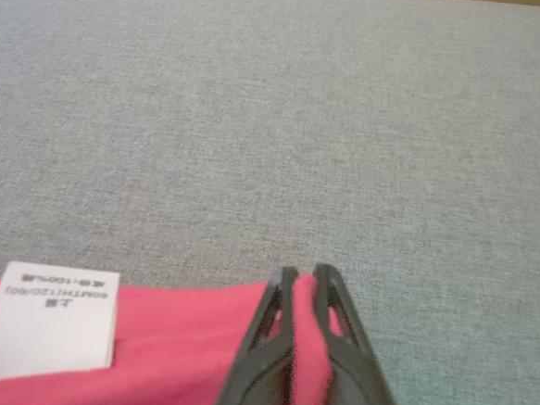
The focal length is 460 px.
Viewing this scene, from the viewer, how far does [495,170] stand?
21.9 centimetres

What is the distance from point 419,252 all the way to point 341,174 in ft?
0.173

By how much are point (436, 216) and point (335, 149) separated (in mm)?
59

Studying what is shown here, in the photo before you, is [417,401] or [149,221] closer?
[417,401]

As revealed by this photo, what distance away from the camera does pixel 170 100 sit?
25.2cm

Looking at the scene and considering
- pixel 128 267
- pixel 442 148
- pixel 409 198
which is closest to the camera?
pixel 128 267

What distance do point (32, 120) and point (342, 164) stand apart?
0.521ft

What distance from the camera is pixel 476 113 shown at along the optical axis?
24.7 cm

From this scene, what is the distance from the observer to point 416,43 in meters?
0.302

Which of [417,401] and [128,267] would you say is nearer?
[417,401]

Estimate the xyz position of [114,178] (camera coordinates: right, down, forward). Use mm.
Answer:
(-71, -11, 216)

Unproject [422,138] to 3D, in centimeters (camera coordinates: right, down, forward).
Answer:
(7.8, -3.2, 23.2)

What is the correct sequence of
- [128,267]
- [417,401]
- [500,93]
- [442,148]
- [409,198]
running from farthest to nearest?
[500,93], [442,148], [409,198], [128,267], [417,401]

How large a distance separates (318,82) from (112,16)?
6.20 inches

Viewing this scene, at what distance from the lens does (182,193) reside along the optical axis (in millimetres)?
209

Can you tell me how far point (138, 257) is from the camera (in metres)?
0.188

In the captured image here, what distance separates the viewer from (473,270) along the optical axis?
18.2 cm

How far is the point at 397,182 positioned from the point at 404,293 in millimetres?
59

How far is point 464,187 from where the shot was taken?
0.211 meters

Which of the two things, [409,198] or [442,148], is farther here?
[442,148]

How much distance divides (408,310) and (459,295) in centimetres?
2.3

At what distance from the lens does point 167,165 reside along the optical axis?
22.0 centimetres

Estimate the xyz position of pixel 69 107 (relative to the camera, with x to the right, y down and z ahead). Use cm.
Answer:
(-10.4, -4.9, 24.9)
